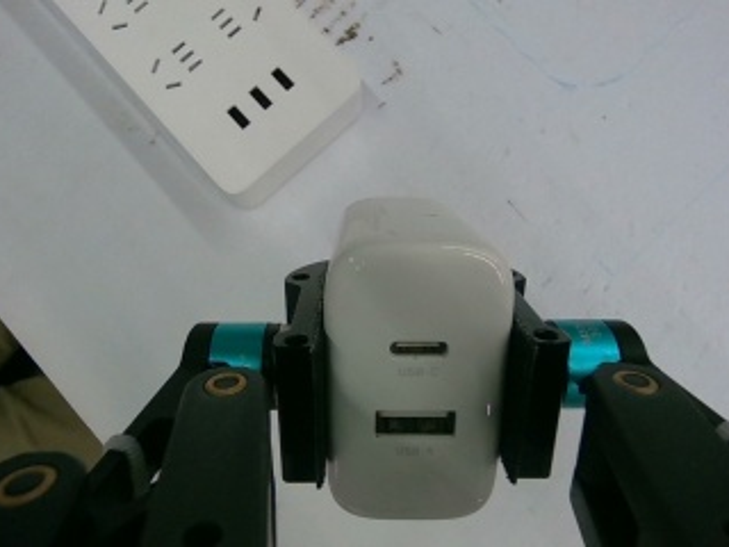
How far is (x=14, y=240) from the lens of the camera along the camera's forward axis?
10.02 inches

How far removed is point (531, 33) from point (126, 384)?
283mm

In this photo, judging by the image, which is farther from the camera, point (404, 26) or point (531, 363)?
point (404, 26)

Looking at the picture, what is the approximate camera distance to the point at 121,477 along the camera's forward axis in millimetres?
64

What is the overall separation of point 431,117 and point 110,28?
16.6 cm

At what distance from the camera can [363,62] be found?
26.6 cm

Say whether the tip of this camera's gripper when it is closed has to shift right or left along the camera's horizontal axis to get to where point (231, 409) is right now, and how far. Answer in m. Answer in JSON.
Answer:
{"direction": "left", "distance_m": 0.023}

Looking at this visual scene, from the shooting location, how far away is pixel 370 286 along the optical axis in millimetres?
79

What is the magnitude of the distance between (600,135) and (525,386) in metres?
0.226

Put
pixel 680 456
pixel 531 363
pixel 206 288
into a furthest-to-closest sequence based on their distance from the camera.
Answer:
pixel 206 288, pixel 531 363, pixel 680 456

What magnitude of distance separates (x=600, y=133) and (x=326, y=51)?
148 mm

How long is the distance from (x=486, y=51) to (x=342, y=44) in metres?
0.077

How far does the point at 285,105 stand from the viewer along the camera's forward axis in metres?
0.233

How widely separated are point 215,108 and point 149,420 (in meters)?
0.194

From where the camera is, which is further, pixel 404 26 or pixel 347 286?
pixel 404 26

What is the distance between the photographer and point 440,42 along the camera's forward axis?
10.53 inches

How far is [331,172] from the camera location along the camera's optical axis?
260 millimetres

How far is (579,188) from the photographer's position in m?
0.260

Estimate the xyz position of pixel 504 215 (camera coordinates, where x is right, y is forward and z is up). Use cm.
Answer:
(7.2, 25.9, 3.0)

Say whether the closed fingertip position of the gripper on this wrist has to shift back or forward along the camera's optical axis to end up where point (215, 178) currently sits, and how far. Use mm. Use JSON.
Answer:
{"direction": "forward", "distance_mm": 116}

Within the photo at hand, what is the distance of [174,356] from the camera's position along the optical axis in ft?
0.819

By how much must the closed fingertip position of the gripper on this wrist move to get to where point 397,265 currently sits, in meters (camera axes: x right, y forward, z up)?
(0.000, -0.035, 0.008)

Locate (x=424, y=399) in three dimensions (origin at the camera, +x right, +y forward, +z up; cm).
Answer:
(1.0, 8.5, -2.1)

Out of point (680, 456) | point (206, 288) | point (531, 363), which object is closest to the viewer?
point (680, 456)

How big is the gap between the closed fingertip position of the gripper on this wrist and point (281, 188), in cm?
16.2

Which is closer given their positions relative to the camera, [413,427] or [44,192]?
[413,427]

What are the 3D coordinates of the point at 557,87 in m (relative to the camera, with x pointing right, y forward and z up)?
(0.102, 0.266, 0.099)
